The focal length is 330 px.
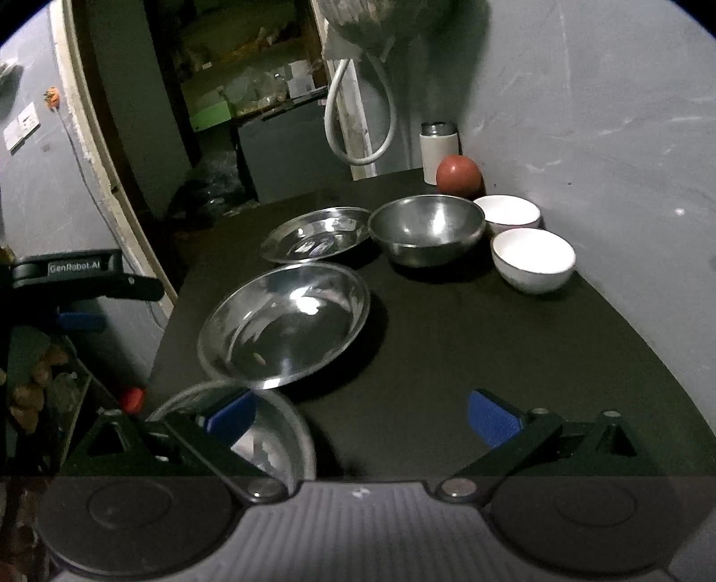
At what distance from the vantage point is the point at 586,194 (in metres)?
0.267

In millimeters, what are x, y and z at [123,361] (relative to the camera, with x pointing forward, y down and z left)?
(1057, 206, 962)

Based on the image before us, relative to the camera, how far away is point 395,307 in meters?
0.324

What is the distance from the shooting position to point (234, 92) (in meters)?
1.571

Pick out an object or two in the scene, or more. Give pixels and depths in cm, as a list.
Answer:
- steel plates (287, 325): 33.6 cm
- counter (492, 358): 25.5 cm

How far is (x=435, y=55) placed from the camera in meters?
0.448

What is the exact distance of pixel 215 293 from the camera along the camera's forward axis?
0.410m

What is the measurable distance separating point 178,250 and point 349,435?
6.139ft

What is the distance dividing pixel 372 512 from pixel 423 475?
0.167m

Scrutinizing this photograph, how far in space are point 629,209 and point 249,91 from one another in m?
2.055

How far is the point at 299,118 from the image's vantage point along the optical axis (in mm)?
1022

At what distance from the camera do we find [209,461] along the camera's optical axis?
0.062m

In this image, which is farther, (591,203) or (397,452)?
(591,203)

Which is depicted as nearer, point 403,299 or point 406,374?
point 406,374

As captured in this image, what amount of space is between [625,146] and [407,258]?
0.238 metres

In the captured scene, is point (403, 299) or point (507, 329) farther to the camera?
point (403, 299)

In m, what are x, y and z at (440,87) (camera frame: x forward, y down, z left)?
(0.491, -0.399, -0.135)

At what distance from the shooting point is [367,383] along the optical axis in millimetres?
261
